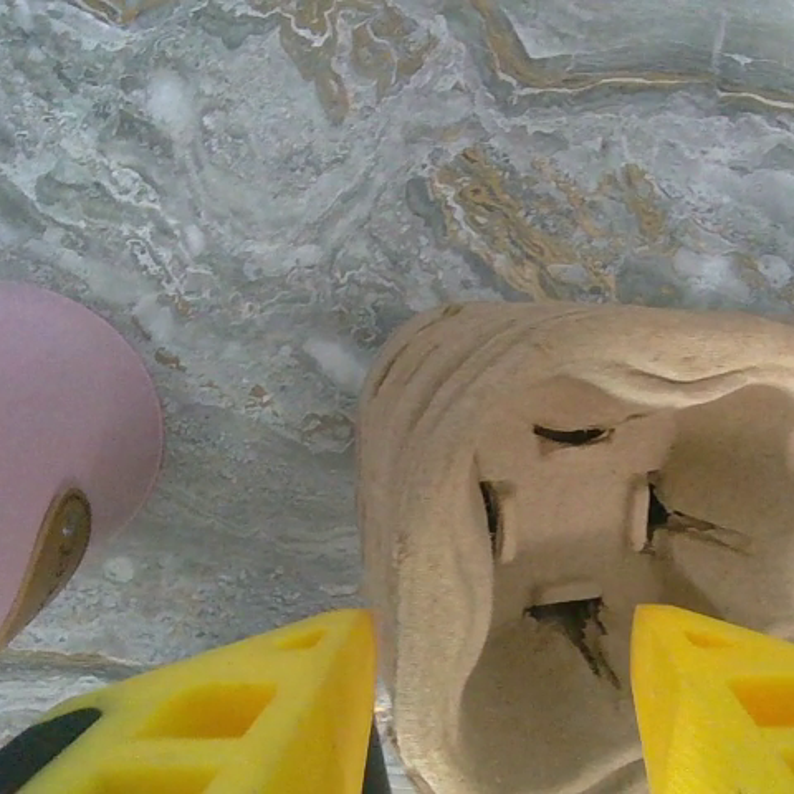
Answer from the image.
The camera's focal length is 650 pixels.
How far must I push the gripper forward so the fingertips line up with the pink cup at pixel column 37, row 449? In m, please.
0.06
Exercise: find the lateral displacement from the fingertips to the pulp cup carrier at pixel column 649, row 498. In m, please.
right by 0.04
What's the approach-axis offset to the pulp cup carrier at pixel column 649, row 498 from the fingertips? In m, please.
0.07
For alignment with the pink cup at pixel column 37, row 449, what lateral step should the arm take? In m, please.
left by 0.11
